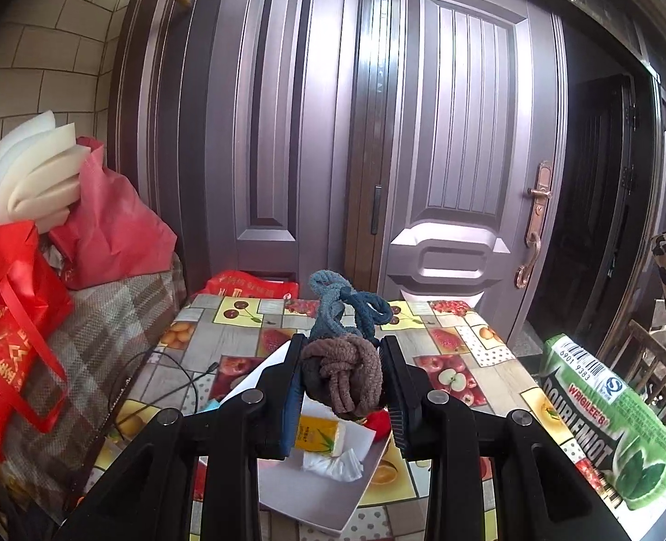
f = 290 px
Prompt: Camera distance of the surface at (x=468, y=486) in centimetres? Leave out the unit.
Response: 4.3

Prompt: Which one is more distant from the lens: the surface at (x=473, y=315) or the surface at (x=427, y=399)?
Response: surface at (x=473, y=315)

Prompt: How far does the surface at (x=427, y=399) sit from the surface at (x=564, y=148) in centimetres? Leave out the unit.
Response: 127.4

Prompt: Figure out whether the surface at (x=222, y=255) or the surface at (x=364, y=115) is nearer the camera.
Response: surface at (x=364, y=115)

Prompt: Is the surface at (x=370, y=398) further back in the scene than the surface at (x=564, y=148)?
Response: No.

Prompt: How much distance lies between the surface at (x=468, y=486) and the surface at (x=364, y=115), point to point in centimetres? Leave out the unit.
Response: 80.0

Prompt: How far off is the surface at (x=473, y=315) from the surface at (x=370, y=398) in centimetres? Leave out the unit.
Response: 77.2

